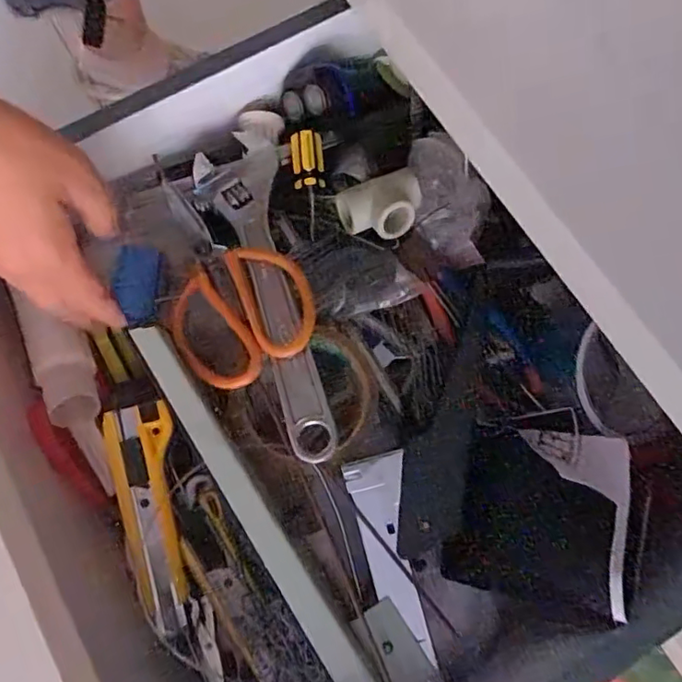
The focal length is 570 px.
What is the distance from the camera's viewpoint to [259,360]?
343 mm

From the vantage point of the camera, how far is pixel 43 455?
336 millimetres

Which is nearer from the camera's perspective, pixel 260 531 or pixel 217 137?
pixel 260 531

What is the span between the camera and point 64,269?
28.9 centimetres

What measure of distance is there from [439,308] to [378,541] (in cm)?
16.0

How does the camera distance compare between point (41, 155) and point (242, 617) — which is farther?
point (242, 617)

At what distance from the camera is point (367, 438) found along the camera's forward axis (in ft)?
1.163

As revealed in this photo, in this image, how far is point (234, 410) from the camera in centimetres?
35.2

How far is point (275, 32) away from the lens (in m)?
0.404

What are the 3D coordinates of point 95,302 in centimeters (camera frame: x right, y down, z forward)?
(-13.9, -2.2, 32.1)

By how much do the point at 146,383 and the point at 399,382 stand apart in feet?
0.566

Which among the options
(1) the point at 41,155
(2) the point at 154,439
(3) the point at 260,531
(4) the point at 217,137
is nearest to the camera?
(1) the point at 41,155

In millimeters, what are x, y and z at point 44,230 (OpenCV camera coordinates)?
(-143, -53, 274)

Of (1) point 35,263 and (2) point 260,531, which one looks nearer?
(1) point 35,263

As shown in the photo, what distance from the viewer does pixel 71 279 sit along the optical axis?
29.7cm

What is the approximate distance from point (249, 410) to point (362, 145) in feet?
0.675

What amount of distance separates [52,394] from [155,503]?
0.298 feet

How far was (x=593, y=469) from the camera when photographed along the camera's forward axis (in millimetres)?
331

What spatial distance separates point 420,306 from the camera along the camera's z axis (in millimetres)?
398

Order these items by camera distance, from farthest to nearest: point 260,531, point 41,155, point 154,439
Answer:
point 154,439 > point 260,531 > point 41,155

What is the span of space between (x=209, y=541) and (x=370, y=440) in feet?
0.396

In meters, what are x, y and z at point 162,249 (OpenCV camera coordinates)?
(-0.123, -0.063, 0.391)

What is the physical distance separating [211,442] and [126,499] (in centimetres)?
7.4
